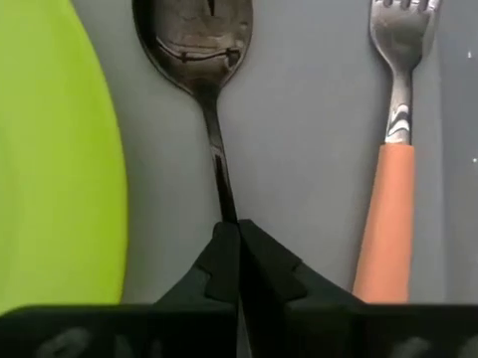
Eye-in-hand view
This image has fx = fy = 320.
Teleop check: in the wrist view, should I jog up or down to line up with the spoon @ (194, 31), and how far? -> From the hand camera's perspective, the spoon @ (194, 31) is offset from the gripper centerline by 0.064 meters up.
Need the left-right offset of the spoon @ (194, 31) wrt the fingertips. -> The arm's lateral step to align the jaws with the spoon @ (194, 31) is 0.016 meters left.
For alignment with the fork @ (402, 18), what lateral step should the arm take? -> Centering the tool tip on the fork @ (402, 18) calls for a sideways translation of 0.059 meters right.
Moving forward 0.08 meters along where it's aimed, does the hand stay short of the fork @ (402, 18)? (Y/N) -> N
How much approach distance remains between the fingertips and the spoon @ (194, 31)? -> The gripper's remaining advance to be level with the spoon @ (194, 31) is 0.028 meters.
